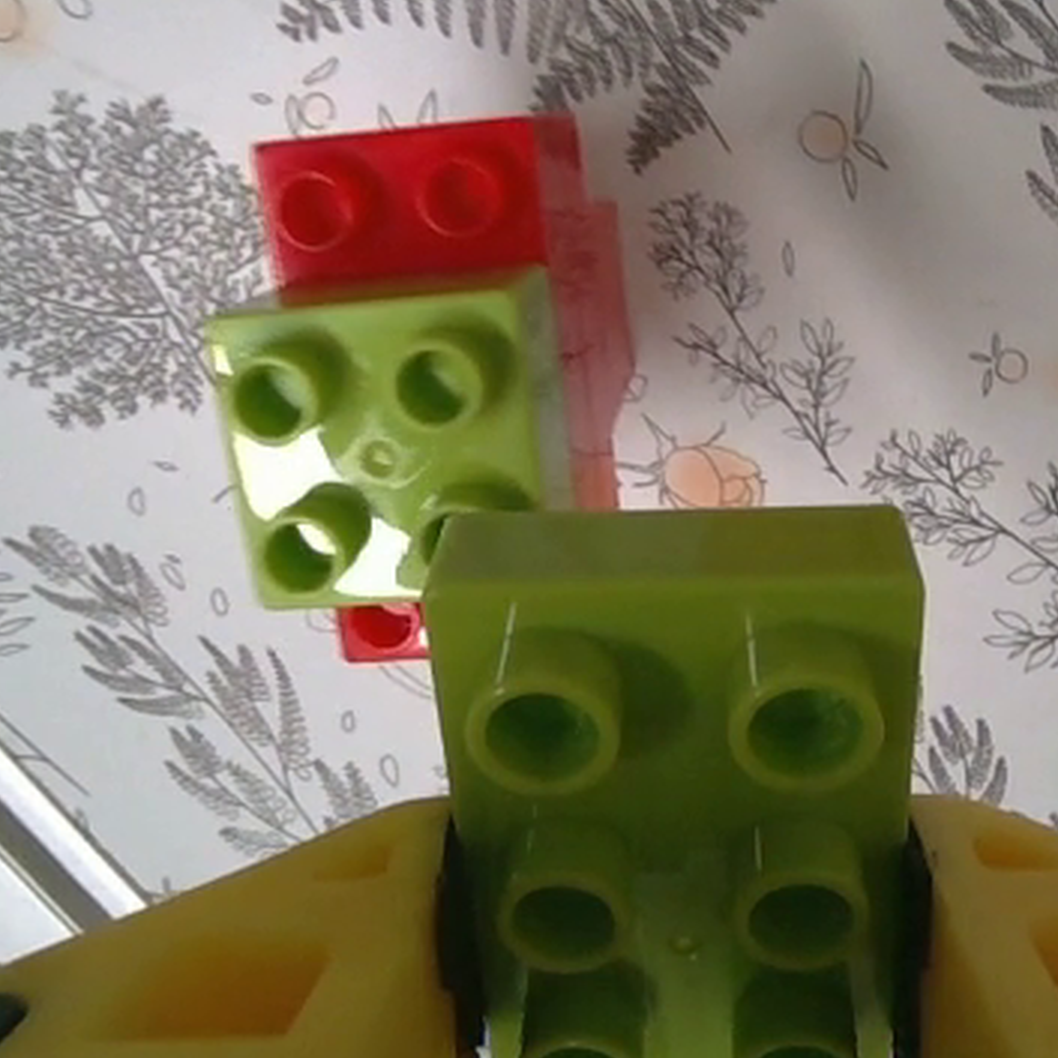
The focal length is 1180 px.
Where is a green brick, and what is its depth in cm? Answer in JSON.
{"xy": [675, 693], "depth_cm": 8.0}
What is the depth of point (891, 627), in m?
0.078
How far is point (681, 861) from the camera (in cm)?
8.4
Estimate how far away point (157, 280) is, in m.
0.212
